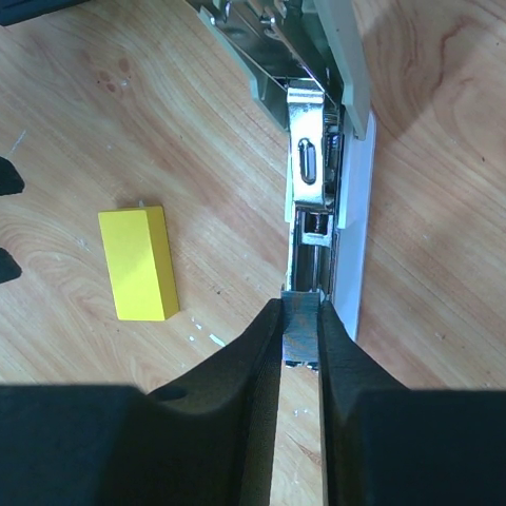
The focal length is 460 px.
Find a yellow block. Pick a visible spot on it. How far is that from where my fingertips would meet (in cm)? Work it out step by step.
Where the fingertips would meet: pixel (301, 310), depth ~ 14.9 cm
Yellow block: pixel (132, 227), depth ~ 19.2 cm
Forward = object depth - fingertip depth = 19.2 - 14.9 = 4.3 cm
Right of the fingertips ~ -7.4 cm
Down from the fingertips ~ -2.9 cm
Distance = sqrt(forward**2 + right**2 + down**2) = sqrt(4.3**2 + (-7.4)**2 + (-2.9)**2) = 9.0 cm
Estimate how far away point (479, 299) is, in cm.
17.4
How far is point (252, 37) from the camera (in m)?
0.104
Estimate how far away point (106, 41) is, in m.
0.187
